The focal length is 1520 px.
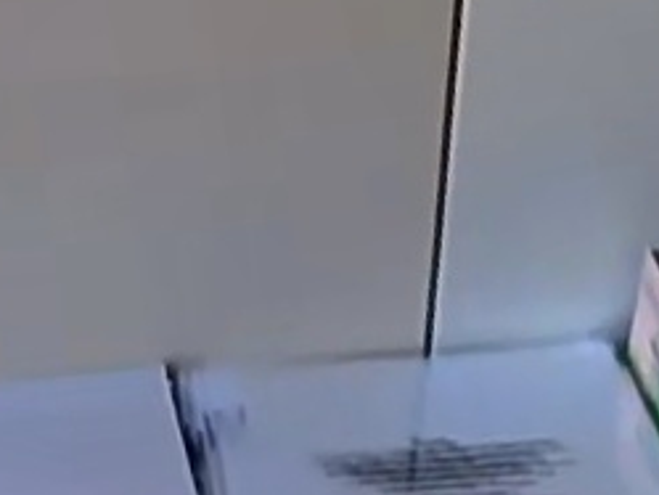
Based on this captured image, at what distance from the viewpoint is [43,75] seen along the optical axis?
0.70 m

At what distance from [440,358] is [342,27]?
7.11 inches

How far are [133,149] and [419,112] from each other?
13.9 cm

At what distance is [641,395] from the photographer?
2.477ft

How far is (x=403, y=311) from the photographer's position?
774 mm

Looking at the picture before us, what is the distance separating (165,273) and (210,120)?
7.8 cm

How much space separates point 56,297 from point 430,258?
0.18m

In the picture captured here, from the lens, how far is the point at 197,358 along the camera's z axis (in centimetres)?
75.4

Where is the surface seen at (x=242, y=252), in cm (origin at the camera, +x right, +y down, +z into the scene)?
(-4.2, 0.3, 74.9)

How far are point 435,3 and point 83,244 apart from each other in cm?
20.2

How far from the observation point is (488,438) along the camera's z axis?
72.2 centimetres

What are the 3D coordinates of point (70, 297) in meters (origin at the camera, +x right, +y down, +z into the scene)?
(-0.123, 0.024, 0.734)

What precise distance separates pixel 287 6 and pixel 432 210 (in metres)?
0.12

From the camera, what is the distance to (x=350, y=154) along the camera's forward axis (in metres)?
0.74

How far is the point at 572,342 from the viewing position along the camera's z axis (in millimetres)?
799

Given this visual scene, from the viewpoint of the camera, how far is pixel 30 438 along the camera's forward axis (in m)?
0.70

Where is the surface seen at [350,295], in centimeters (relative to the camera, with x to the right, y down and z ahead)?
(1.1, 2.4, 76.7)

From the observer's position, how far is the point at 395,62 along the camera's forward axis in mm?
735
